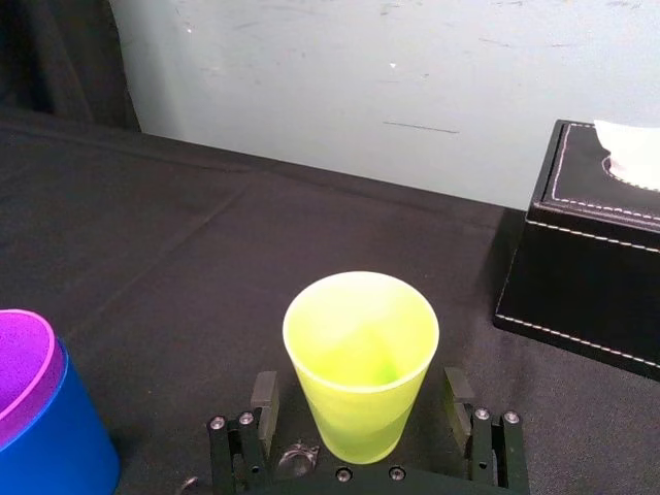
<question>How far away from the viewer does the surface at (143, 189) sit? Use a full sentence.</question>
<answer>The z-distance from the camera to the surface at (143, 189) is 42.8 cm.</answer>
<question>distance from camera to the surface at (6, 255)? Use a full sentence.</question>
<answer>The camera's distance to the surface at (6, 255) comes out to 34.9 cm.</answer>
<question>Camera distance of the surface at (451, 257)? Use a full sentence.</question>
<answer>The camera's distance to the surface at (451, 257) comes out to 32.3 cm.</answer>
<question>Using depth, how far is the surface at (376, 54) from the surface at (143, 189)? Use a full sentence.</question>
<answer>The 3D distance between the surface at (376, 54) and the surface at (143, 189) comes to 39.0 cm.</answer>
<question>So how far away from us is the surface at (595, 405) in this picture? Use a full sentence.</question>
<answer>The surface at (595, 405) sits 22.1 cm from the camera.</answer>
